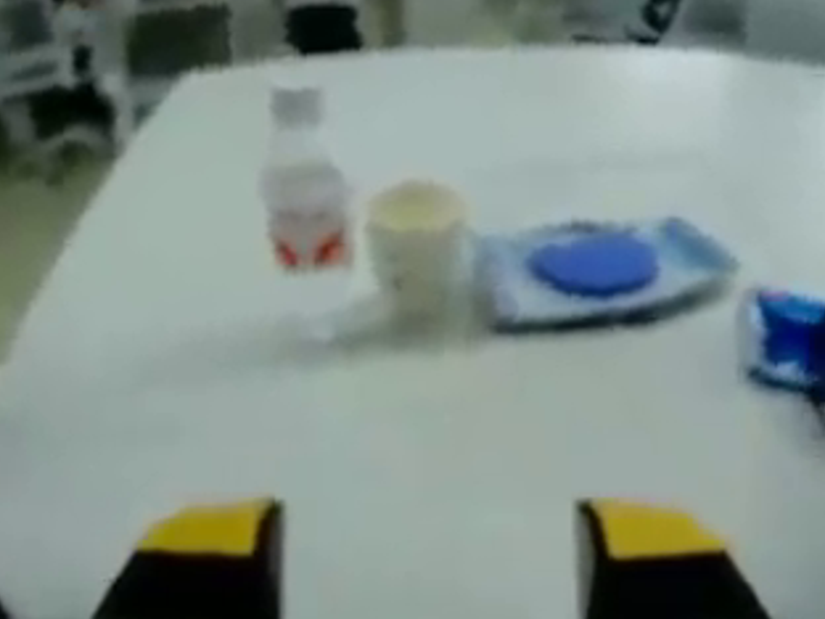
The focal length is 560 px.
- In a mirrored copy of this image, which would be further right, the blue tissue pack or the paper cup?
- The paper cup
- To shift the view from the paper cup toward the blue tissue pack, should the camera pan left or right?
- Right
